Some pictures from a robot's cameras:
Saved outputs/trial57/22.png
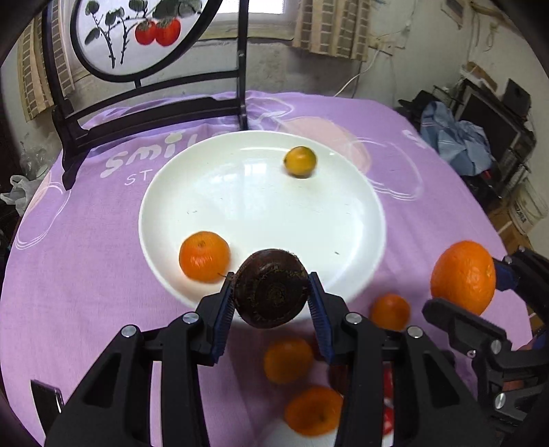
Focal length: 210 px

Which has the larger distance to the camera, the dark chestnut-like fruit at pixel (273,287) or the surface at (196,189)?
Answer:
surface at (196,189)
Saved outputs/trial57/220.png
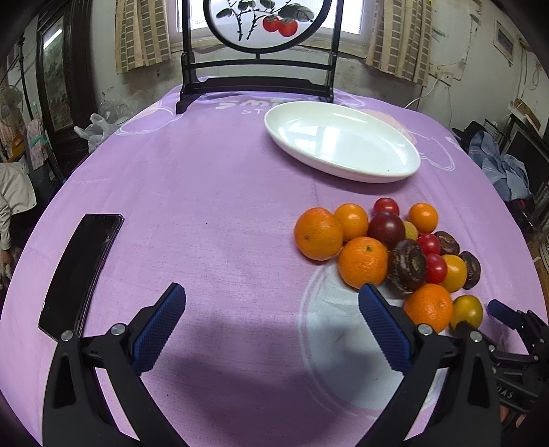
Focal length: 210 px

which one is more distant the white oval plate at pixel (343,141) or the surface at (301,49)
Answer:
surface at (301,49)
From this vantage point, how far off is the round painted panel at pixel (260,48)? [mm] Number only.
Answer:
344
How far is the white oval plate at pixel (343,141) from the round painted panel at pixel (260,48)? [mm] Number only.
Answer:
290
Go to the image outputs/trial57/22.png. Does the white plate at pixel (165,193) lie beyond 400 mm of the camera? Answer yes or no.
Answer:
No
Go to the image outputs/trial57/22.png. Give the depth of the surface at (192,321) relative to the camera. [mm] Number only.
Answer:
74
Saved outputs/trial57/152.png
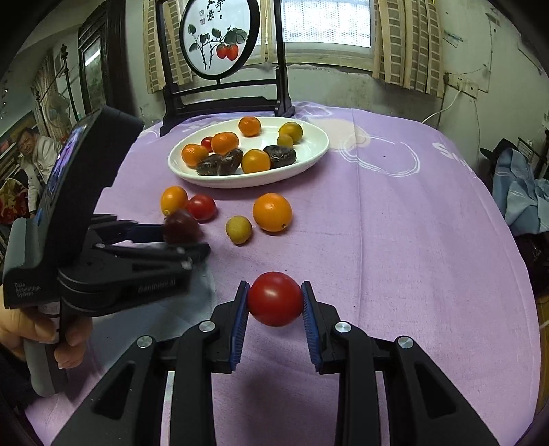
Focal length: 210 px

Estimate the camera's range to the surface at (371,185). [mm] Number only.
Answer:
250
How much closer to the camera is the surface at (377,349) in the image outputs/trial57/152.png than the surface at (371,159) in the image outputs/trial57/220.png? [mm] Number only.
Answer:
219
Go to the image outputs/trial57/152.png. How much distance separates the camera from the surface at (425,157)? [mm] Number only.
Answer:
298
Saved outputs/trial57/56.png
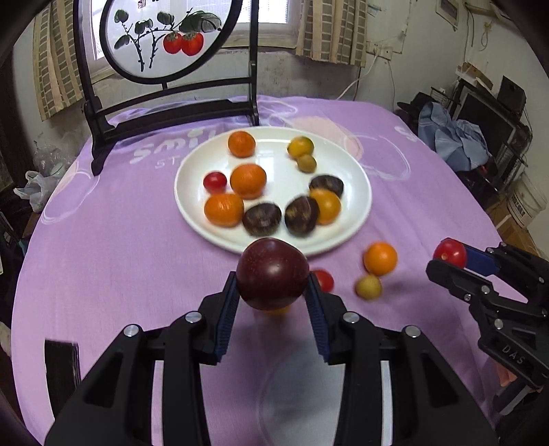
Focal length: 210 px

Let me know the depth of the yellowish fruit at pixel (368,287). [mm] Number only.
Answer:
186
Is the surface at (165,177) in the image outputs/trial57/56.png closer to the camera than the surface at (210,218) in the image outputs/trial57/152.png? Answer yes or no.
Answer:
No
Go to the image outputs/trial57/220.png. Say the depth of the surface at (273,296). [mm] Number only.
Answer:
159
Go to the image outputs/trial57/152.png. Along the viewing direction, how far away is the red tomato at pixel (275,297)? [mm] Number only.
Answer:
101
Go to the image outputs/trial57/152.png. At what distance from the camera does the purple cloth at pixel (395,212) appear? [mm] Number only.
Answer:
215
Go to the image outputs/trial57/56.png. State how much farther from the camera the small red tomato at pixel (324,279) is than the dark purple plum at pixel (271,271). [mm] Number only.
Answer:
85
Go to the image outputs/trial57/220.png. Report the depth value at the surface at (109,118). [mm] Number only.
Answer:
941
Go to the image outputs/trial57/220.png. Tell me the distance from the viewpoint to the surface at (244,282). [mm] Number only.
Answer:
164
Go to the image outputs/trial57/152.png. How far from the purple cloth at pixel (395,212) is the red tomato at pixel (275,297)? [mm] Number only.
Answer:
187
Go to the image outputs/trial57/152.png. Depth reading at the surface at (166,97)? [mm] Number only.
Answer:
462
